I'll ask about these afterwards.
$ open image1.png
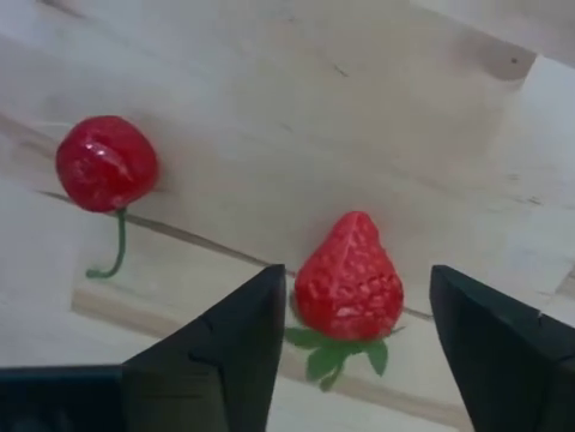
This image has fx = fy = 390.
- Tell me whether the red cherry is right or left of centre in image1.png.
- Left
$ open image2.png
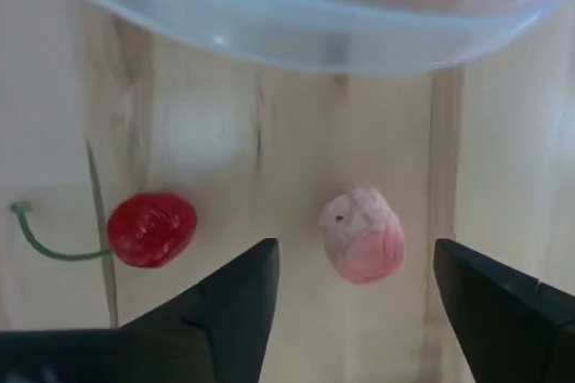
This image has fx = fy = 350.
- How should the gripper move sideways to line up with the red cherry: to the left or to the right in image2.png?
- Left
